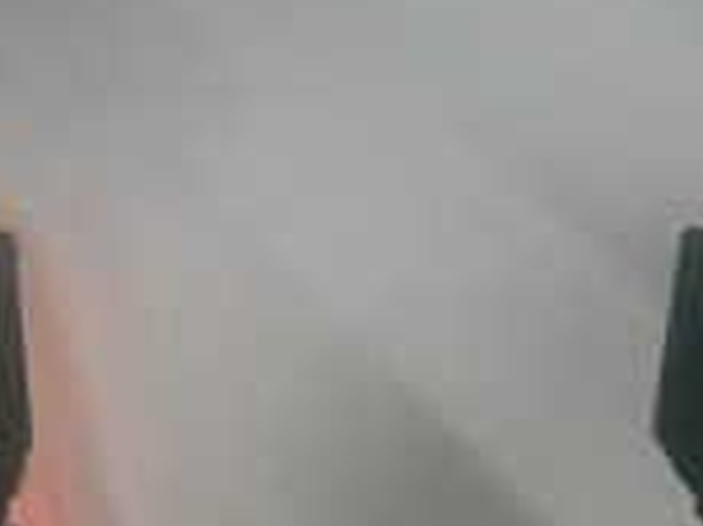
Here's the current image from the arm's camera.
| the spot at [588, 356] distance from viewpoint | 15.3cm. |
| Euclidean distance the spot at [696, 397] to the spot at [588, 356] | 5.9cm. |
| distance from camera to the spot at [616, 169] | 17.1cm. |
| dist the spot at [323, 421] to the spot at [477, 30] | 8.3cm. |
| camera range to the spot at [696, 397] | 9.4cm. |
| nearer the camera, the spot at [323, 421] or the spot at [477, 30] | The spot at [323, 421]. |
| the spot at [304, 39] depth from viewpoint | 19.2cm. |
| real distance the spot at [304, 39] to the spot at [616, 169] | 6.2cm. |
